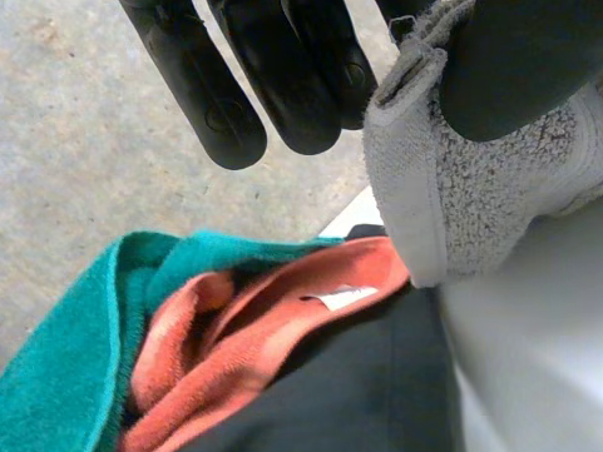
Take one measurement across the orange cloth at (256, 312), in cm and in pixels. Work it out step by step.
Actual size ≈ 18.3 cm
Opposite edges: (131, 408), (353, 240)
Size in pixels = √((353 − 131)² + (408 − 240)²) = 278 px
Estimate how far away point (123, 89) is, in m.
0.596
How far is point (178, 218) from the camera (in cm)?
62.8
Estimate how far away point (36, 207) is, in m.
0.576
